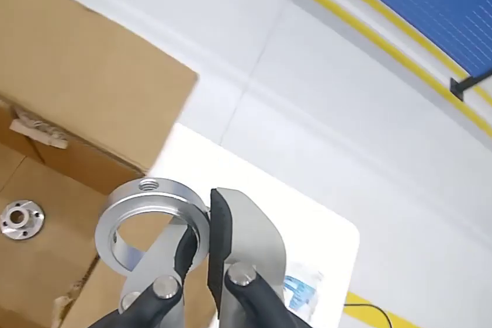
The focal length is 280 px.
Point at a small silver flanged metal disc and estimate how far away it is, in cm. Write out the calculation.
Position in the image: (21, 220)
Opposite edges: (22, 199), (22, 239)
Size in the image = 239 - 199 = 40 px
Physical size ~ 5.3 cm
Distance = focal length * physical size / size in the image = 280 * 5.3 / 40 = 37.1 cm
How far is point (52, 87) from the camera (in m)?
0.272
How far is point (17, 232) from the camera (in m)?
0.373
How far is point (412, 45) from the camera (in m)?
1.779
